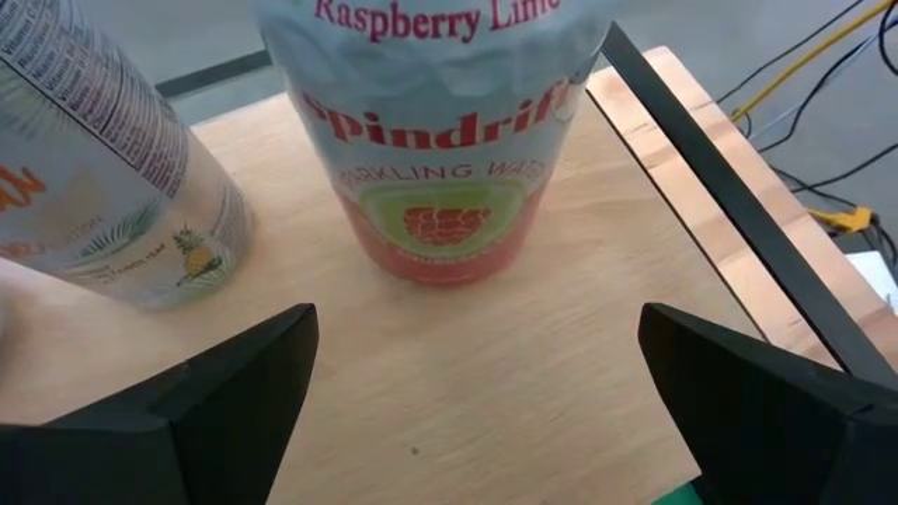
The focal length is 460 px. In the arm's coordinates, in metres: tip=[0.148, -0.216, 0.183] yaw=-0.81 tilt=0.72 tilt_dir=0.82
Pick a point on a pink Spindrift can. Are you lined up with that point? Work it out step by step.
Pink Spindrift can: pixel (446, 133)
Where the gripper would land if lowered straight down: (486, 355)
Gap right in the picture ≈ -0.008 m
Gap up in the picture ≈ 0.025 m
Picture right, in the arm's axes = (cos(yaw), sin(yaw)) = (cos(-0.81), sin(-0.81)) = (0.689, -0.724)
Picture up, in the arm's axes = (-sin(yaw), cos(yaw)) = (0.724, 0.689)
Move = gap right × picture right + gap up × picture up = -0.008 × (0.689, -0.724) + 0.025 × (0.724, 0.689) = (0.013, 0.023) m
Goal = tip + move = (0.148, -0.216) + (0.013, 0.023) = (0.161, -0.193) m
Length of the move = √(0.013² + 0.023²) = 0.026 m
Lined up (within 0.02 m)? 0.026 ≥ 0.02, so no
